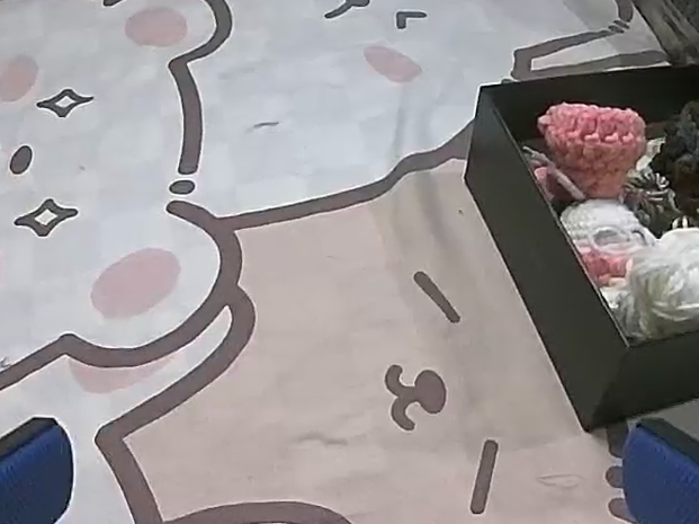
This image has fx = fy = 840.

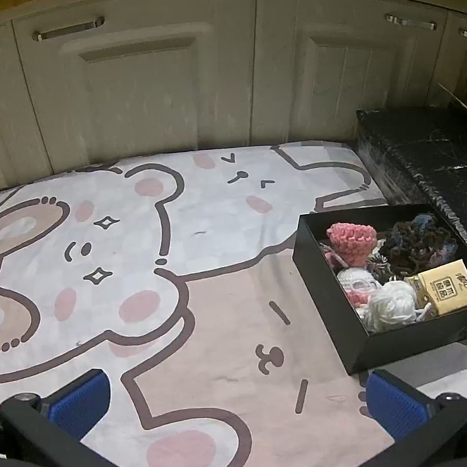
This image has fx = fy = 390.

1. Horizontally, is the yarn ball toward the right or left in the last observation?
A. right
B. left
A.
